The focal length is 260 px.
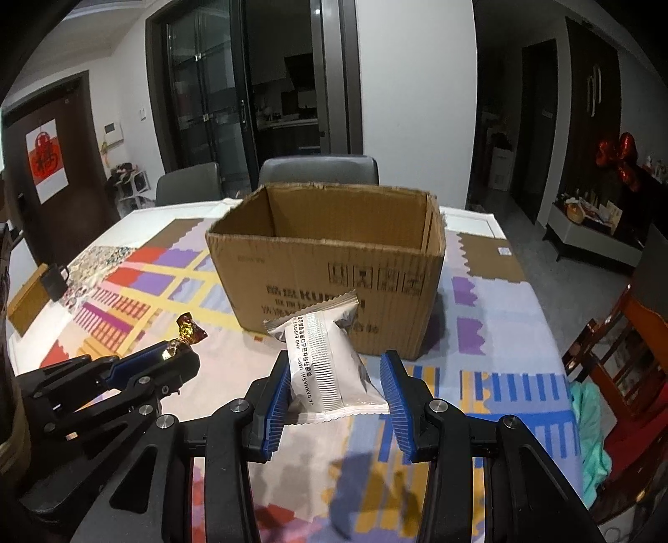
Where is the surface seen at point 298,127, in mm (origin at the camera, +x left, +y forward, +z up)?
(518, 2913, 2119)

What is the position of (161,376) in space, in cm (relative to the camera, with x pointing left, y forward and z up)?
(9.4, 10.8, -4.7)

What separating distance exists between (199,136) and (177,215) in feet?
4.05

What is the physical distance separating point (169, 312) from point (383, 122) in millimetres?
1260

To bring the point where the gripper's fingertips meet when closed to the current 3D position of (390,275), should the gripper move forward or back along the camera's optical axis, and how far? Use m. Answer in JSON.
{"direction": "forward", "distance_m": 0.077}

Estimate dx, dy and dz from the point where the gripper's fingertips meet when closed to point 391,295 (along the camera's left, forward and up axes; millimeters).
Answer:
(-45, 92, 30)

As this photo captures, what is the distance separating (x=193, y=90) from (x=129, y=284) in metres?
1.68

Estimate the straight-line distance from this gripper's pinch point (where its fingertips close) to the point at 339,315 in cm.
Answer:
2.3

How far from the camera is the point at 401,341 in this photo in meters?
0.26

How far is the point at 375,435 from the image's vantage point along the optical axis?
0.731 ft

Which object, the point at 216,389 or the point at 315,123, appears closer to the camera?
the point at 216,389

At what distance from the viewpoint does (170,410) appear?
9.39 inches

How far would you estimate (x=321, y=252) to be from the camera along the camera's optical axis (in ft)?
0.69

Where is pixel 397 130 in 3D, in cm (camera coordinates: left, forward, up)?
(-30.4, 111.2, 80.0)

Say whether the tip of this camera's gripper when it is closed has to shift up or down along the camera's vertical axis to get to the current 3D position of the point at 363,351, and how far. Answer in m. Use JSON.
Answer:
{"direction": "down", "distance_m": 0.036}

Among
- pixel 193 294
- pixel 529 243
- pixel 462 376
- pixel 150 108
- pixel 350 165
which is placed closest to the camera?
pixel 462 376

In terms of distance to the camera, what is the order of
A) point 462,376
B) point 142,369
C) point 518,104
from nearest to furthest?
point 142,369 → point 462,376 → point 518,104

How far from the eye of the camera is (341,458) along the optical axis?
0.21m

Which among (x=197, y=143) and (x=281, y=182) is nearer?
(x=281, y=182)

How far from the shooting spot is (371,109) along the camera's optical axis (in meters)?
1.07

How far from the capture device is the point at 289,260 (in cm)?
22.5

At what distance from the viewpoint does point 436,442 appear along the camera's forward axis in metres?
0.06

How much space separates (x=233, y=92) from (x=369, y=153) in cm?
100.9

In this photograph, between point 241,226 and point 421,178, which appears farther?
point 421,178

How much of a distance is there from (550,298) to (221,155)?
248.7cm

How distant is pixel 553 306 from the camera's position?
4.045ft

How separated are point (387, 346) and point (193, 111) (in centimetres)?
202.9
